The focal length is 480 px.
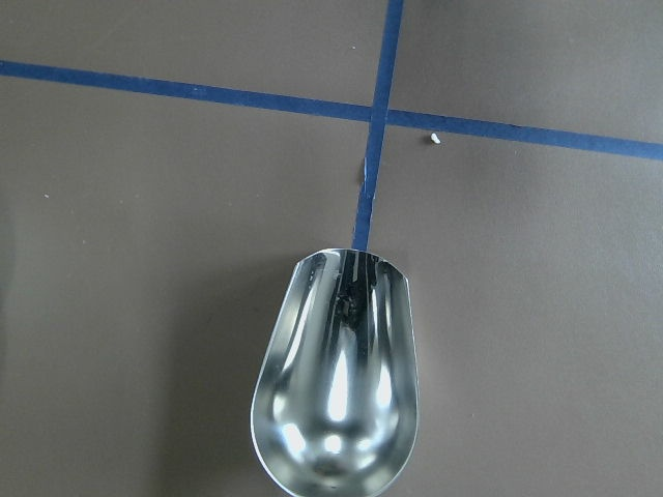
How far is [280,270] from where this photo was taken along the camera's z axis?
31.6 centimetres

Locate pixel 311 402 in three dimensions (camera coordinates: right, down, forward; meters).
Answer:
(-0.013, 0.095, 0.291)

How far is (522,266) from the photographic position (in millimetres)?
308

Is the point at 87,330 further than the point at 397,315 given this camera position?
Yes

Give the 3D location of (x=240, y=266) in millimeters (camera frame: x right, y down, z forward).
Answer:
(-61, 13, 318)

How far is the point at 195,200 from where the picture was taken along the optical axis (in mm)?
319

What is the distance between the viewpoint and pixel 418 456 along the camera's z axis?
0.31 meters

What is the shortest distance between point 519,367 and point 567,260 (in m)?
0.07

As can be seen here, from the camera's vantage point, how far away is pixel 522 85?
1.003ft

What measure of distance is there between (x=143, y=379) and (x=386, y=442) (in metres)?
0.17

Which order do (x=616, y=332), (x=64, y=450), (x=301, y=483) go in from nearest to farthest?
(x=301, y=483), (x=616, y=332), (x=64, y=450)

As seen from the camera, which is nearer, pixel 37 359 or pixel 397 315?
pixel 397 315

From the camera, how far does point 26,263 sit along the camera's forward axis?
0.33 metres

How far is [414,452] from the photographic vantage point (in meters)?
0.31

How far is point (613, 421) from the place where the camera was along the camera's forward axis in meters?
0.31

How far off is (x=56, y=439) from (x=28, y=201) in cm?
16.4

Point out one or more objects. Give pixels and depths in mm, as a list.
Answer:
- metal scoop (337, 389): 293 mm

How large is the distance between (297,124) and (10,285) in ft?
0.74
